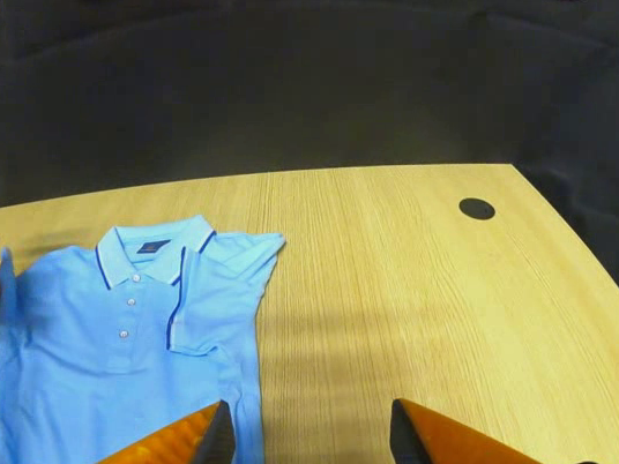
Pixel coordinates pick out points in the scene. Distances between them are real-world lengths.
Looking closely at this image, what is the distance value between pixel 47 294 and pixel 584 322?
2.075 feet

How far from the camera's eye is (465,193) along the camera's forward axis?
0.515m

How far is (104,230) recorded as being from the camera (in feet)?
1.616

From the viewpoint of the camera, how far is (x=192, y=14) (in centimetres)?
35.8

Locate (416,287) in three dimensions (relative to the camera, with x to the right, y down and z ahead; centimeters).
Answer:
(11.2, 6.6, 37.2)

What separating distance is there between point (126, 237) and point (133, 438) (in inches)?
12.32

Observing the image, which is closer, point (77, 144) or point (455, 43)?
point (455, 43)

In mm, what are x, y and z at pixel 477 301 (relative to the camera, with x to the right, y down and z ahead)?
(174, 80, 348)

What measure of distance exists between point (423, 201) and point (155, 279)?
0.371 metres

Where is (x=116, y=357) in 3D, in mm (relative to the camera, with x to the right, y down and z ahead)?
(-189, 137, 307)

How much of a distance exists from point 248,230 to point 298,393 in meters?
0.254

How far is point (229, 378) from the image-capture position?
287 mm

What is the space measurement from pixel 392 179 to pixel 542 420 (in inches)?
16.95

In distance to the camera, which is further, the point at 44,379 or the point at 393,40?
the point at 393,40

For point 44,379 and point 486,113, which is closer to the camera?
point 44,379

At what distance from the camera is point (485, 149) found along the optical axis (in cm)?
55.7

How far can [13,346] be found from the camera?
1.017 feet

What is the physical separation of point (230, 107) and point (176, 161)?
0.142 metres

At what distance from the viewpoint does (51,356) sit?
30.4cm

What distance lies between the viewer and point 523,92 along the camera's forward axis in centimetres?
45.5

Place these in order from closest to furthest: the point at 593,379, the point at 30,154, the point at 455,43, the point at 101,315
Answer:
the point at 593,379
the point at 101,315
the point at 455,43
the point at 30,154

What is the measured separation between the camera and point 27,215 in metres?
0.552

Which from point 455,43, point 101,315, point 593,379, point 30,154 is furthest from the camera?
point 30,154
